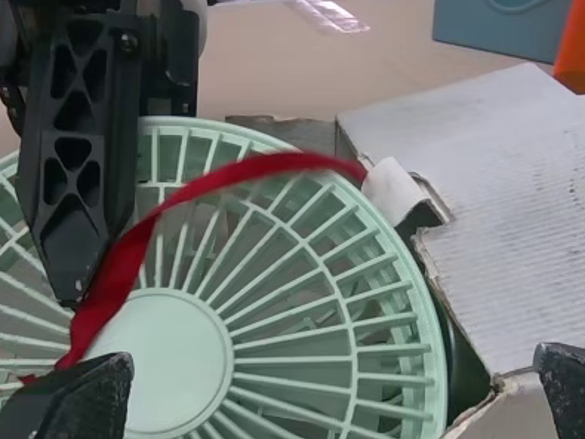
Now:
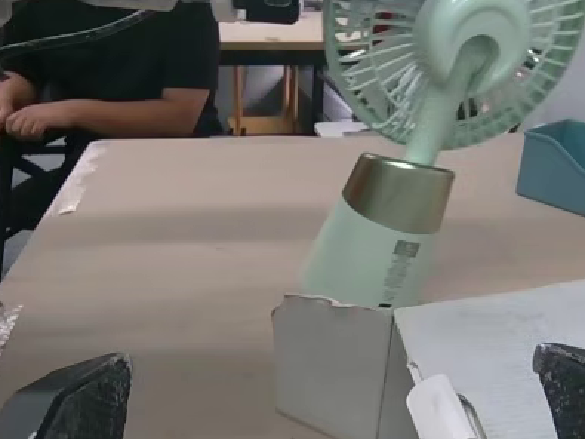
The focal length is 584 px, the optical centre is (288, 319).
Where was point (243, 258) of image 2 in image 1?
hidden
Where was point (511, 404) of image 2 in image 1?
[461, 175]
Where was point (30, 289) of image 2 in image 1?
out of view
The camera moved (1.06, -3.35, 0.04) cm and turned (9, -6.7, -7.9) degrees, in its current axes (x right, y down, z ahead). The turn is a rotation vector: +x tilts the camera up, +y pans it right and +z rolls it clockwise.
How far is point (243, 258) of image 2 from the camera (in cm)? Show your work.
In image 1: hidden, so can't triangulate
Estimated depth ≈ 44.3 cm
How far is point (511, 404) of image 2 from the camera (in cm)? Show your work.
In image 1: (461, 175)
Lens distortion: small
With the camera's turn undone = (461, 175) rotated by (-9, 6.7, 7.9) degrees = (546, 295)
Disparity in y = 295 − 404 = -109 px
Pixels from centre = 295 − 319 = -24 px
Depth = (focal length × move down − pixels from centre × move ahead) ÷ disparity = (584 × (-3.35) − (-24) × 0.04) ÷ (-109) = (-1956.4 − (-0.96)) ÷ (-109) = -1955.44 ÷ (-109) = 17.9 cm
